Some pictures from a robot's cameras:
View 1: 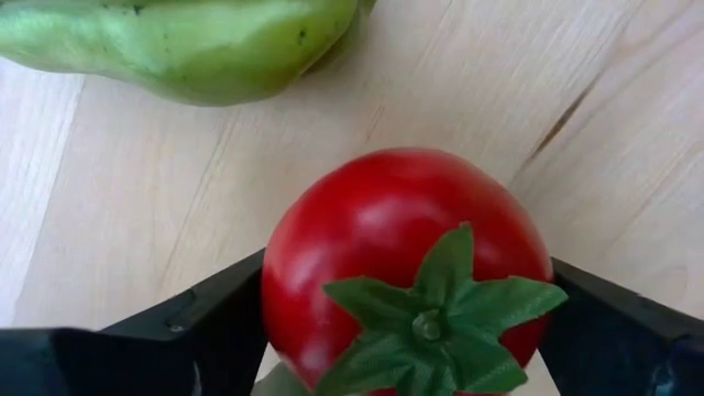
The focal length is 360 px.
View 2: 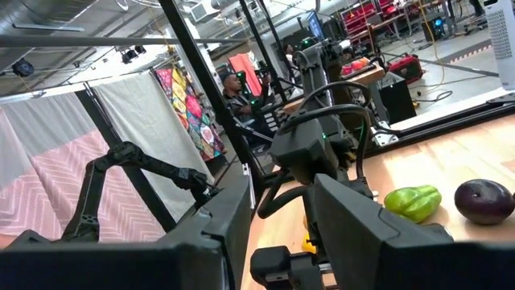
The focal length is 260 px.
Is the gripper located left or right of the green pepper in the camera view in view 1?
right
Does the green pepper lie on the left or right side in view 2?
right
